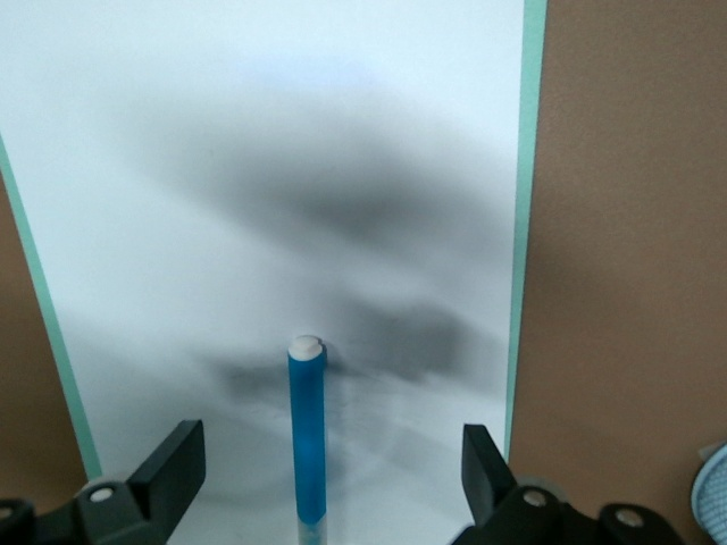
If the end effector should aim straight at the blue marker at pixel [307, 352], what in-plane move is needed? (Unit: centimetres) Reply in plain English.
I'd say 1.5 cm left and 2.0 cm up.
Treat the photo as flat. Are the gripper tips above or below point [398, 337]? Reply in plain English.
In the photo, the gripper tips are below point [398, 337].
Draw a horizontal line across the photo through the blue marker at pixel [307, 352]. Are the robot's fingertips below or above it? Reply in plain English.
The robot's fingertips appear below the blue marker at pixel [307, 352] in the photo.
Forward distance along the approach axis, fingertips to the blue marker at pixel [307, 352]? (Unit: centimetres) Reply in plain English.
3.7 cm more.
